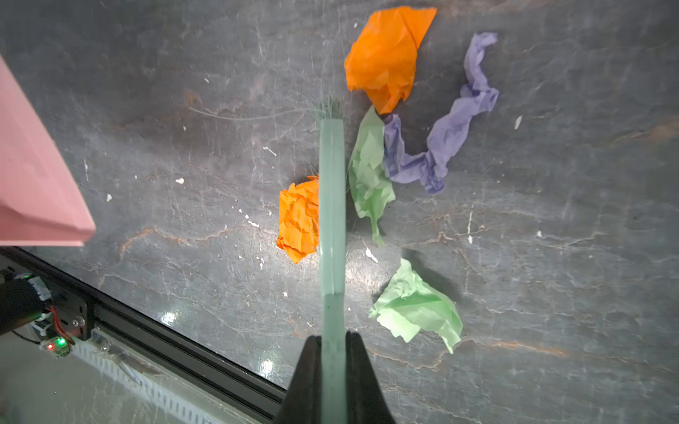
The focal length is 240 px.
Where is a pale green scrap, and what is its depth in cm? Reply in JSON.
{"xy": [369, 176], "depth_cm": 20.4}
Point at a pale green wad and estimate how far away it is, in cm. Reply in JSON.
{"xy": [416, 306], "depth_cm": 20.0}
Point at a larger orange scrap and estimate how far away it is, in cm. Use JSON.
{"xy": [386, 55], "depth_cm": 18.1}
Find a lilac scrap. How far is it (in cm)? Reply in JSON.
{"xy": [448, 135], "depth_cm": 17.5}
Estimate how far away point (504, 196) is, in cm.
18.6
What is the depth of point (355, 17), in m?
0.191
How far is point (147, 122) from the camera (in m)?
0.262
